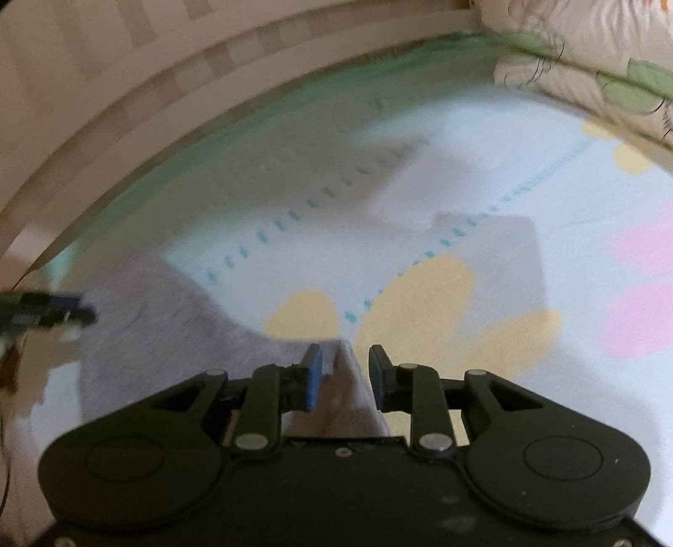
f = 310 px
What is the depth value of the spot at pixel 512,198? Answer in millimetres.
252
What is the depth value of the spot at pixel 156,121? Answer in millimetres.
527
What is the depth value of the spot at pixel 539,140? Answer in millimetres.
297
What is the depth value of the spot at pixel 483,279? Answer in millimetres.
213
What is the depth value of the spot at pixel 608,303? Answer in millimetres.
168
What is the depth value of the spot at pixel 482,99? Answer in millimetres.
393
